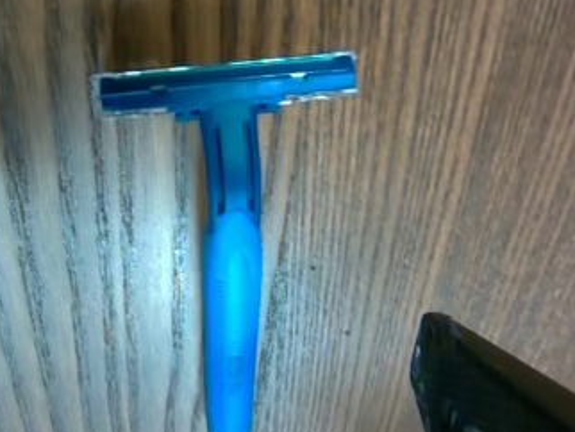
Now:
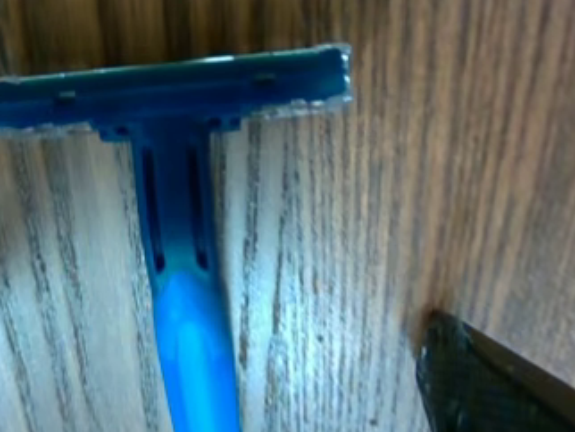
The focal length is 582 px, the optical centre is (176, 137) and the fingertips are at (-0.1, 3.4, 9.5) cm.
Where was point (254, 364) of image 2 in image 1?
[262, 290]
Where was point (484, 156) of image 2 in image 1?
[438, 128]
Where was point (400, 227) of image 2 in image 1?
[377, 181]
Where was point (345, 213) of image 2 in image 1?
[338, 172]
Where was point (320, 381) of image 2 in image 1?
[310, 301]
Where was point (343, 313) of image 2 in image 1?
[331, 248]
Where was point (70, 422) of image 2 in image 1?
[111, 345]
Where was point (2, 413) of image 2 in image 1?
[56, 339]
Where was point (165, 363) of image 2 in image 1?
[210, 283]
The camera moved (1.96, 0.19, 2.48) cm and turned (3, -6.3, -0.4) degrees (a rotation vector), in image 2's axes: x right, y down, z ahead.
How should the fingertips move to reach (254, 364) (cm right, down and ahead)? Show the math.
Match in image 1: (262, 290)
Lens distortion: small
With the camera's turn undone = (262, 290) rotated by (-3, 6.3, 0.4) degrees = (329, 328)
Shift in x = 329 - 254 = 75 px
Pixels from centre = 329 - 176 = 153 px
Depth = (focal length * move right - pixels from centre * move ahead) / shift = (582 * 1.96 - 153 * 2.48) / 75 = (1140.72 - 379.44) / 75 = 761.28 / 75 = 10.2 cm
Right of the camera = (x - centre x) * depth / focal length = (254 - 176) * 10.2 / 582 = 1.4 cm
Down from the camera = (y - centre y) * depth / focal length = (364 - 137) * 10.2 / 582 = 4.0 cm
Offset = (right, down, depth) - fingertips = (1.4, 4.0, 10.2) - (-0.1, 3.4, 9.5) = (1.5, 0.6, 0.7) cm
Between the fingers? yes
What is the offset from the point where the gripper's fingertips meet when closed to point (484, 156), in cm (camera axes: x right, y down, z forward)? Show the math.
Match in image 1: (438, 128)
Lens distortion: small
With the camera's turn undone = (438, 128) rotated by (-3, 6.3, 0.4) degrees = (519, 161)
Shift in x = 519 - 484 = 35 px
Pixels from centre = 519 - 176 = 343 px
Depth = (focal length * move right - pixels from centre * move ahead) / shift = (582 * 1.96 - 343 * 2.48) / 35 = (1140.72 - 850.64) / 35 = 290.08 / 35 = 8.3 cm
Right of the camera = (x - centre x) * depth / focal length = (484 - 176) * 8.3 / 582 = 4.4 cm
Down from the camera = (y - centre y) * depth / focal length = (156 - 137) * 8.3 / 582 = 0.3 cm
Offset = (right, down, depth) - fingertips = (4.4, 0.3, 8.3) - (-0.1, 3.4, 9.5) = (4.5, -3.1, -1.2) cm
Between the fingers? no
